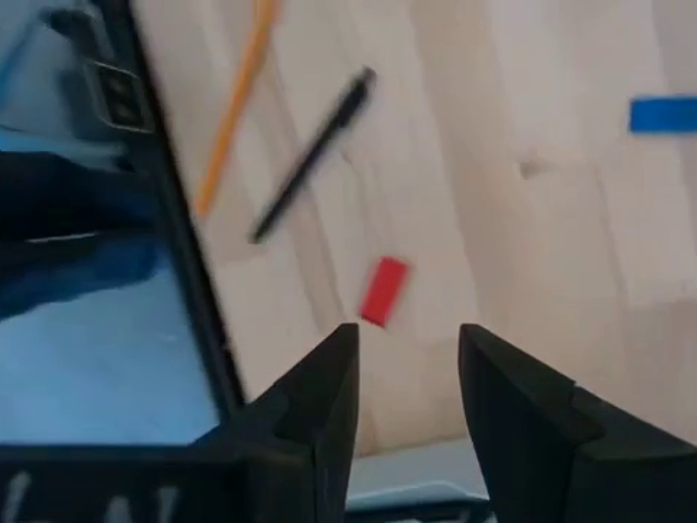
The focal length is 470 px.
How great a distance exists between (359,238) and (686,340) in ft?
0.737

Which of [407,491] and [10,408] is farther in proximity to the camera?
[10,408]

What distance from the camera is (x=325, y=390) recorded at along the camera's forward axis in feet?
0.236

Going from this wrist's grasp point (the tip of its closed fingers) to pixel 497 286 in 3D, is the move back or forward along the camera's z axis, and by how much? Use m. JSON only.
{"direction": "forward", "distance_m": 0.207}

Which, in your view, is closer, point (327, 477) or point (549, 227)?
point (327, 477)

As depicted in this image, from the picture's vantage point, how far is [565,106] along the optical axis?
288 mm

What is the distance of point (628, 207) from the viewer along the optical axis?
288 millimetres

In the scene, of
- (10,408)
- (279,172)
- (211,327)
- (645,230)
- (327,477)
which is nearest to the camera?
(327,477)

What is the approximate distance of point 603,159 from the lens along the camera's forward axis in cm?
28.8

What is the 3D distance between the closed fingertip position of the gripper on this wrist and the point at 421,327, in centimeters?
22.8

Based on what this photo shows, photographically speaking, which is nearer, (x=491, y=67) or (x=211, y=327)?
(x=491, y=67)

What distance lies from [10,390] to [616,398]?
168.5cm

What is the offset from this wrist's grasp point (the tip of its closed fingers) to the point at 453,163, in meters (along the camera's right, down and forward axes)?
(0.054, -0.083, 0.201)

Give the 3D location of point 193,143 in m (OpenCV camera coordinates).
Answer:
(-0.113, -0.087, 0.351)

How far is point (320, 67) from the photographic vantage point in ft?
1.052

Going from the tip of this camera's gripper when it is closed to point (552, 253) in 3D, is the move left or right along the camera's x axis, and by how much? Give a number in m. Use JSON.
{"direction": "right", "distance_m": 0.118}

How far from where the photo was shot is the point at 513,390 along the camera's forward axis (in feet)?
0.260

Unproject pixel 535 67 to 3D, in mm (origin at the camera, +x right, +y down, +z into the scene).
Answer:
(118, -122, 289)

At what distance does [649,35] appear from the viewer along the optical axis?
271mm

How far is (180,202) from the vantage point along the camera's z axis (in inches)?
14.11

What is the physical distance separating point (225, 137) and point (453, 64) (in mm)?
166

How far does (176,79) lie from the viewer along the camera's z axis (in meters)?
0.347

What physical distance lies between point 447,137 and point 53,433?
1599mm

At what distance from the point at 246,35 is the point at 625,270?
0.983 feet

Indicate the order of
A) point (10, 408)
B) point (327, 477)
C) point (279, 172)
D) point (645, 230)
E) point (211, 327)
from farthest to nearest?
point (10, 408)
point (211, 327)
point (279, 172)
point (645, 230)
point (327, 477)

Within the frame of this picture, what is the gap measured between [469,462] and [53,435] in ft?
5.080

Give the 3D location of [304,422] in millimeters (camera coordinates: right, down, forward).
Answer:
(-6, 21, 63)
